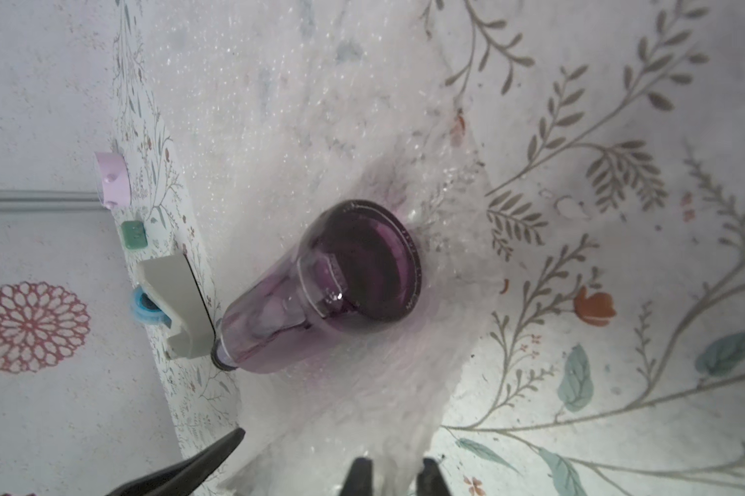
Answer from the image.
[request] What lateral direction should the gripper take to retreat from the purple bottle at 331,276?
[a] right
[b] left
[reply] [a] right
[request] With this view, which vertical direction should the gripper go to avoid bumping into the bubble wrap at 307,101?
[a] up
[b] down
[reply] [b] down
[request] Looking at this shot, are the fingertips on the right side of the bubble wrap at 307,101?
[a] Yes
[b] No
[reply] [a] Yes
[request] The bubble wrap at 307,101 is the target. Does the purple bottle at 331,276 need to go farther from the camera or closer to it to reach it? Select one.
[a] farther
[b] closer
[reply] [a] farther
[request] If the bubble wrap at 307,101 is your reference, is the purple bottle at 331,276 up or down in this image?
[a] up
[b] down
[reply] [b] down
